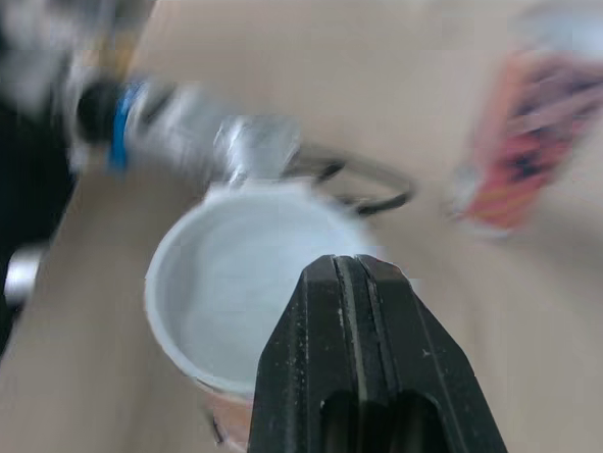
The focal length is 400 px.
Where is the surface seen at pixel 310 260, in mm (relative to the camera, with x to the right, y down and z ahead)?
(3, 12, 137)

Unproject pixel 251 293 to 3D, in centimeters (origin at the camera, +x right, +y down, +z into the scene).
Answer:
(-1.7, 2.3, 13.6)

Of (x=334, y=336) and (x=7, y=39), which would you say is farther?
(x=7, y=39)

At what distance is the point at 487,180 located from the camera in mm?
281

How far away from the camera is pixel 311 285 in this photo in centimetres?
7.3

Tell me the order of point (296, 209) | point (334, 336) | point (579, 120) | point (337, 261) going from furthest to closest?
point (579, 120) → point (296, 209) → point (337, 261) → point (334, 336)

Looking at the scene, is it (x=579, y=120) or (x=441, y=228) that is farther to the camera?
(x=441, y=228)

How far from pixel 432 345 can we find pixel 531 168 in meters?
0.24

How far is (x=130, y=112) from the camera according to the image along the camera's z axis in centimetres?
28.3

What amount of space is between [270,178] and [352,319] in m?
0.20

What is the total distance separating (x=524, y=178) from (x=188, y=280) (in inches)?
9.13

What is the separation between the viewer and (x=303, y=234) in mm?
141

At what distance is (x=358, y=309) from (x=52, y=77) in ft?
1.07

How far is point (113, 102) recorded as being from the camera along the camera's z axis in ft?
0.94

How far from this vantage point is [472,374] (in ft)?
0.20

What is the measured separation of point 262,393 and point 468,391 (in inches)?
1.20

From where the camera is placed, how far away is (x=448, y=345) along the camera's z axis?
2.48 inches

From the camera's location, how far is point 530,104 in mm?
228

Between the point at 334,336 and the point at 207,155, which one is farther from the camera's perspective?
the point at 207,155

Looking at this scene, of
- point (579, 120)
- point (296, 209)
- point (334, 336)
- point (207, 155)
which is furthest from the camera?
point (207, 155)

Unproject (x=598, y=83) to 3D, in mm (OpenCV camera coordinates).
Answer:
(160, -77, 208)

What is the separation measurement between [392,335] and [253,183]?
8.01 inches

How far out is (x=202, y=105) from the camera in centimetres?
29.3
